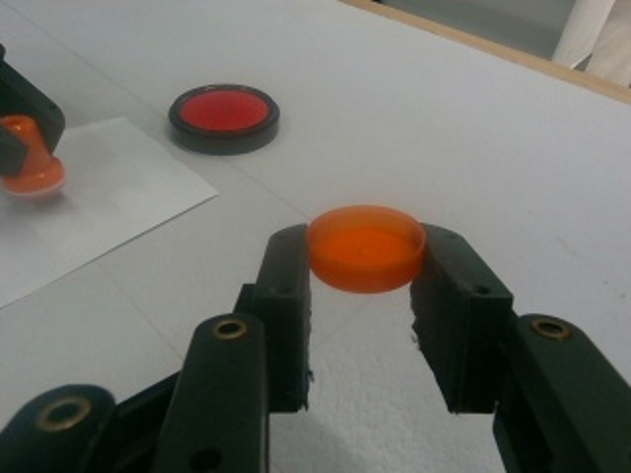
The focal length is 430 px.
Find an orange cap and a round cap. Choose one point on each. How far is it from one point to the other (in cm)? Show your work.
Orange cap: at (38, 180), depth: about 19.5 cm
Round cap: at (225, 113), depth: about 26.9 cm
Gap in the image plane: about 8.6 cm
Depth gap = 26.9 - 19.5 = 7.4 cm
Distance = sqrt(gap in the image plane^2 + depth gap^2) = sqrt(8.6^2 + 7.4^2) = 11.3 cm
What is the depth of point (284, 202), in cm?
23.0
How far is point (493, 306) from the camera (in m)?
0.07
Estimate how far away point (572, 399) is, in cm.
5.4
